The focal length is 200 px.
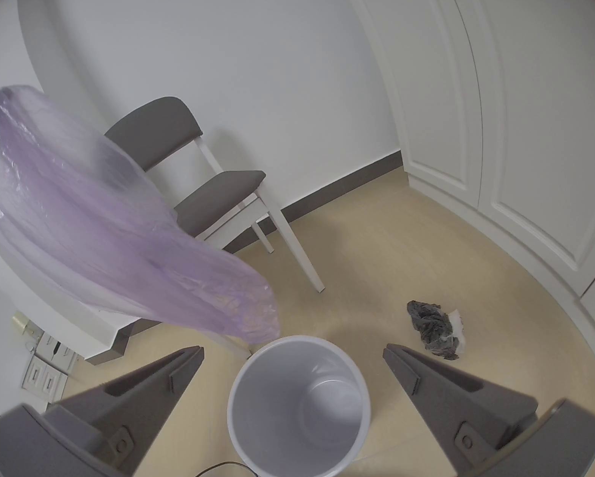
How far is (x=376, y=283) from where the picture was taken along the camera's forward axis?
58.4 centimetres

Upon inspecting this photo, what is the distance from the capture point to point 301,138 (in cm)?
85.4

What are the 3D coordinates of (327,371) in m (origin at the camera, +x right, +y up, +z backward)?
(0.072, -0.304, -0.392)

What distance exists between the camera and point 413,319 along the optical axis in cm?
32.0

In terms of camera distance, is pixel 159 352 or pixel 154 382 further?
pixel 159 352

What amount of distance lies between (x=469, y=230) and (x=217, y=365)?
1006mm

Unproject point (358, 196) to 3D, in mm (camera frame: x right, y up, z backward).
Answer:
(315, 218, -981)

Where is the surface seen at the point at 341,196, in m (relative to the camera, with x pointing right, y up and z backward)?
(0.240, 0.232, -1.051)

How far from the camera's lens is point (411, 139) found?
2.155 feet

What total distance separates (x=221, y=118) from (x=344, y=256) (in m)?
0.765

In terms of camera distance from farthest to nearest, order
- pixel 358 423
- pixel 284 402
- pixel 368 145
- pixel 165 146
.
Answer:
pixel 368 145, pixel 165 146, pixel 284 402, pixel 358 423

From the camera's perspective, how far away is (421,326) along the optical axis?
1.068 ft

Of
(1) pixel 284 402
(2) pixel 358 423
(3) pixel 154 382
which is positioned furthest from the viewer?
(1) pixel 284 402

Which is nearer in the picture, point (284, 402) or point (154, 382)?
point (154, 382)

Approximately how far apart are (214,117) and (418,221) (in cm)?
93.2

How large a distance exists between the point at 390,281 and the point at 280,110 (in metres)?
0.804

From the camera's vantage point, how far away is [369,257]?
0.673m

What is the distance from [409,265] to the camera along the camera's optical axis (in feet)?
1.891

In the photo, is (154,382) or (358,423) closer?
(154,382)

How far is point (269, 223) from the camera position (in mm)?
1037

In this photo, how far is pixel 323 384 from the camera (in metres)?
0.415

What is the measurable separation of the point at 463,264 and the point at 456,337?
0.267 m

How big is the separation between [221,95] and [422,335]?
1037 mm
